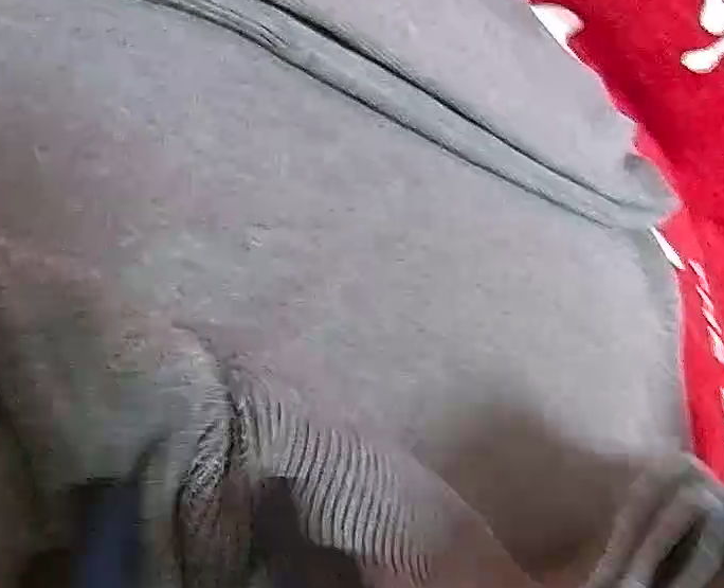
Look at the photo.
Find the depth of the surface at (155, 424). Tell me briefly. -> Its depth is about 10.3 cm.
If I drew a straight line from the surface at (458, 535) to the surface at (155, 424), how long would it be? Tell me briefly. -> ~10.3 cm
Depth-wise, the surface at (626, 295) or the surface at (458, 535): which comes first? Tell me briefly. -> The surface at (458, 535) is nearer the lens.
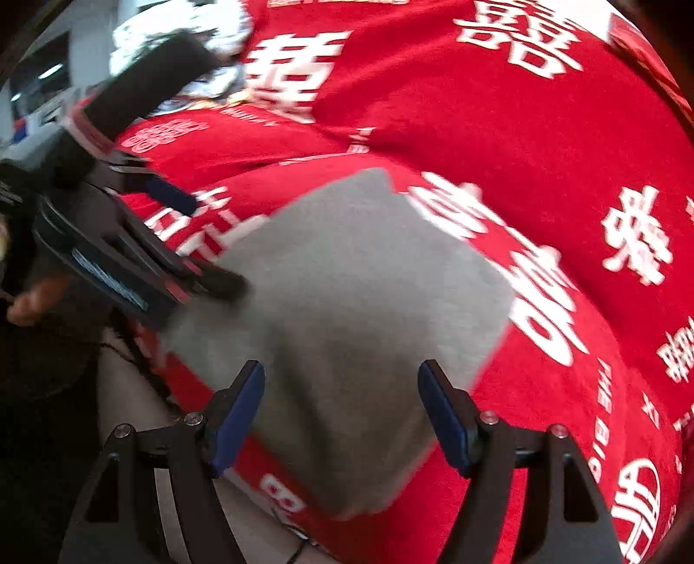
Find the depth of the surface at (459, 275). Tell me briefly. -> Its depth is about 20.8 cm.
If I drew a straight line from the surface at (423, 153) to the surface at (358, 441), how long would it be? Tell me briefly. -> ~50.1 cm
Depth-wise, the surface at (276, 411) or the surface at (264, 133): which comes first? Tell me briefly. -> The surface at (276, 411) is nearer the lens.
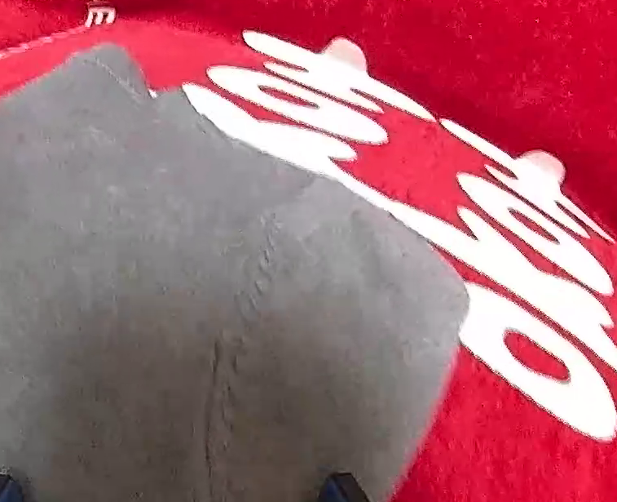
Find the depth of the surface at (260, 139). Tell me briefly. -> Its depth is about 30.1 cm.
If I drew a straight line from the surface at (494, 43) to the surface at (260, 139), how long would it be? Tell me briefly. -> ~21.3 cm
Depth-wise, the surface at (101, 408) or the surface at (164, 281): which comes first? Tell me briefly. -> The surface at (101, 408) is nearer the lens.
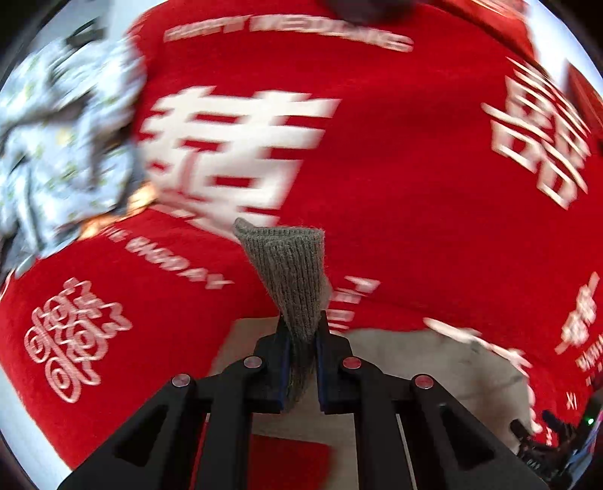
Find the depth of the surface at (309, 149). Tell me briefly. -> Its depth is about 29.5 cm.
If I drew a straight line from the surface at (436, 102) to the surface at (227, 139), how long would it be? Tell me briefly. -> ~31.4 cm
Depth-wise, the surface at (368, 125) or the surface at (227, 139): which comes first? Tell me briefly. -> The surface at (368, 125) is nearer the lens.
